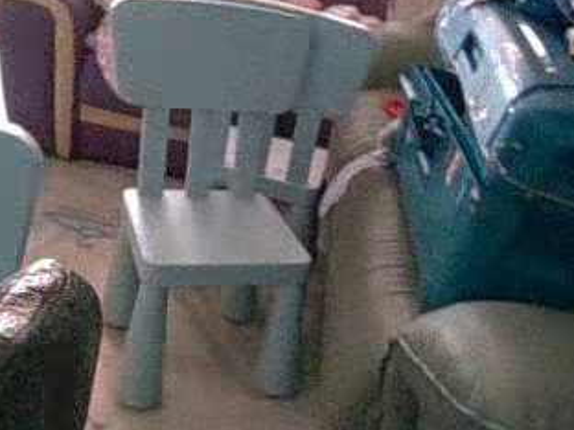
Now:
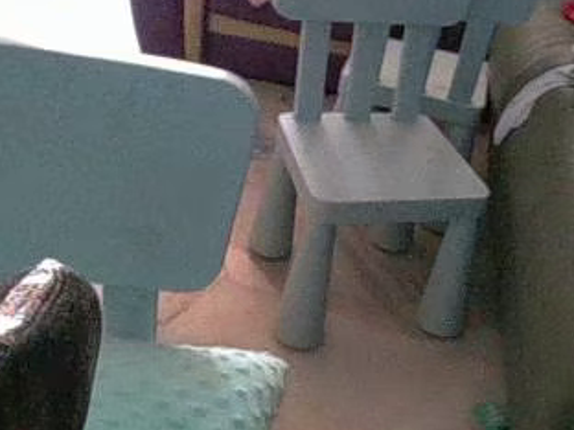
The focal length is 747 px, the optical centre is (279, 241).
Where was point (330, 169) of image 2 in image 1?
[164, 238]
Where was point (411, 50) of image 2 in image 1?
[245, 135]
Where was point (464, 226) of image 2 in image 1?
[291, 292]
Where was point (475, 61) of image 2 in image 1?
[308, 147]
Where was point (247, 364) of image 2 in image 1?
hidden
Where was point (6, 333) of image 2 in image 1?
on the gripper
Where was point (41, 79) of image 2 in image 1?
out of view
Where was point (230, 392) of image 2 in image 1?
hidden
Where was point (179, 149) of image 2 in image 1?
out of view
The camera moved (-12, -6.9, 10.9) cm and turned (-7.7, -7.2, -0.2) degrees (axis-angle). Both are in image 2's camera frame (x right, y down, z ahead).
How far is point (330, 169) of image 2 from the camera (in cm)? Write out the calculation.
Same point in image 1: (164, 238)
Lens distortion: small
Without the rotation = (164, 238) rotated by (7.7, 7.2, 0.2) degrees = (258, 137)
Shift in x = 258 - 330 = -72 px
Pixels from centre = 258 - 279 = -21 px
Depth = (focal length × move right - pixels from centre × move ahead) / shift = (747 × (-12) - (-21) × 10.9) / (-72) = (-8964 - (-228.9)) / (-72) = -8735.1 / (-72) = 121.3 cm
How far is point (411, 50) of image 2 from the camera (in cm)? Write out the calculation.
Same point in image 1: (245, 135)
Lens distortion: small
Without the rotation = (245, 135) rotated by (7.7, 7.2, 0.2) degrees = (340, 30)
Shift in x = 340 - 411 = -71 px
Pixels from centre = 340 - 279 = 61 px
Depth = (focal length × move right - pixels from centre × move ahead) / shift = (747 × (-12) - 61 × 10.9) / (-71) = (-8964 - 664.9) / (-71) = -9628.9 / (-71) = 135.6 cm
